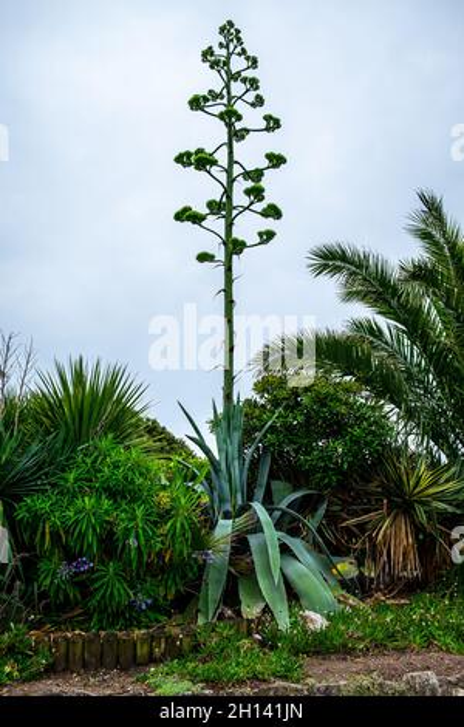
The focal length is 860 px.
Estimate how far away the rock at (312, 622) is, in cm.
712.1
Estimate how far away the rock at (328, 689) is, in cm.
588.7
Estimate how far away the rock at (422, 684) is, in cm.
602.7
